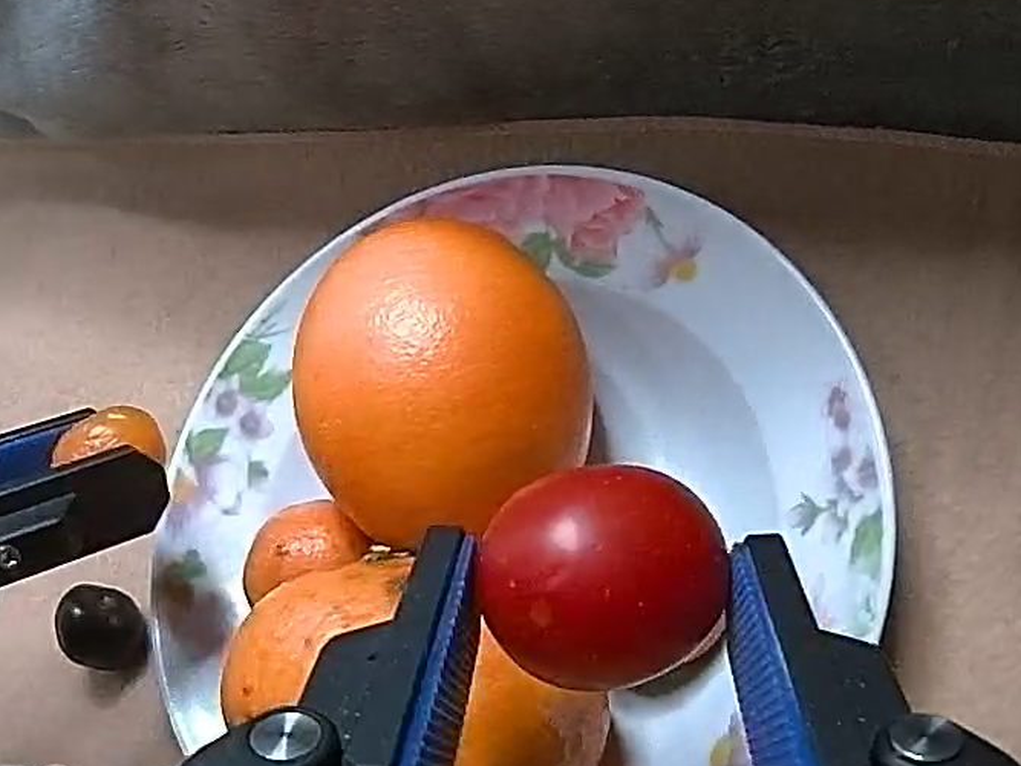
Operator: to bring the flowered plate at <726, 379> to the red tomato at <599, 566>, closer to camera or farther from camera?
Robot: closer
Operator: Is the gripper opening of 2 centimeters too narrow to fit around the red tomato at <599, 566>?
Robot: yes
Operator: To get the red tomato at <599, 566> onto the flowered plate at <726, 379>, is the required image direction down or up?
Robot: up
